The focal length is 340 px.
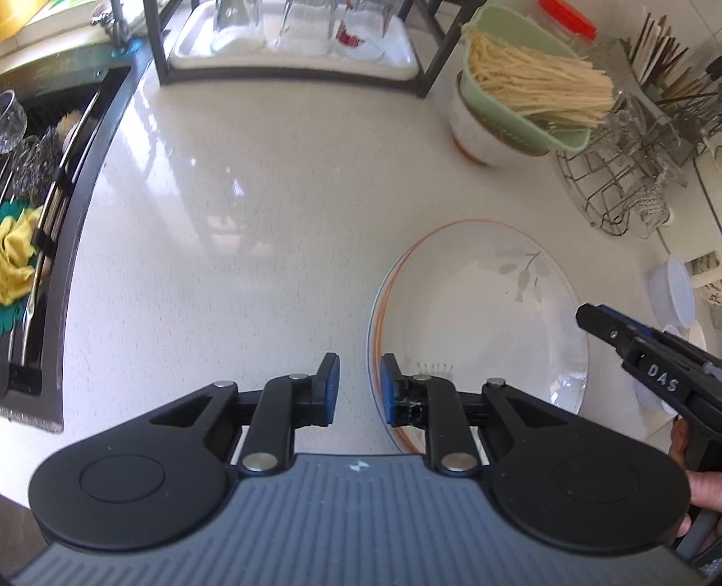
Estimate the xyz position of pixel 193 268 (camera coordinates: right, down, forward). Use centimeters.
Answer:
(-12.2, -1.0, 22.5)

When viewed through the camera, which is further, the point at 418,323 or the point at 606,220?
the point at 606,220

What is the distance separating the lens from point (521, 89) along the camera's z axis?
9.00 inches

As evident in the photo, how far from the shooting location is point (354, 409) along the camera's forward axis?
226 mm

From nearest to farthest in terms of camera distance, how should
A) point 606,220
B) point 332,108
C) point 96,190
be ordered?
point 96,190 < point 332,108 < point 606,220

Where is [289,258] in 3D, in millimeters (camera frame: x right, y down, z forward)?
(-53, -17, 247)

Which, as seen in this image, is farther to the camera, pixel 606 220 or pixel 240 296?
pixel 606 220

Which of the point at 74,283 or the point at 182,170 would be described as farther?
the point at 182,170

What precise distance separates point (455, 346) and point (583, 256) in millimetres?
230

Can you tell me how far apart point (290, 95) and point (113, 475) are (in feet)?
1.098

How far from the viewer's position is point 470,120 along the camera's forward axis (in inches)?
10.22

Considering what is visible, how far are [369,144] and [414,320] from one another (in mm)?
173

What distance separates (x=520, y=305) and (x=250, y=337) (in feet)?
0.698

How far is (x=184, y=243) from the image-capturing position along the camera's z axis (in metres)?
0.228

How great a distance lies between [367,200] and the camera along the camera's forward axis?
10.98 inches

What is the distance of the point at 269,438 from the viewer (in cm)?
6.7

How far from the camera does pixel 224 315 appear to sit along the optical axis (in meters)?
0.222

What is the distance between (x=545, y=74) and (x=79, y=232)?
415 mm

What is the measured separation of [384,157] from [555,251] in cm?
20.9

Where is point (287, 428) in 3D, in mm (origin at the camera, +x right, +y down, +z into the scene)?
(-17, 34, 72)

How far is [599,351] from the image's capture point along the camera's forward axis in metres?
0.305

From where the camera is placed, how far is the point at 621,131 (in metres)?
0.316

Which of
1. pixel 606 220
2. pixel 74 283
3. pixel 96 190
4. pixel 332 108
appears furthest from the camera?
pixel 606 220
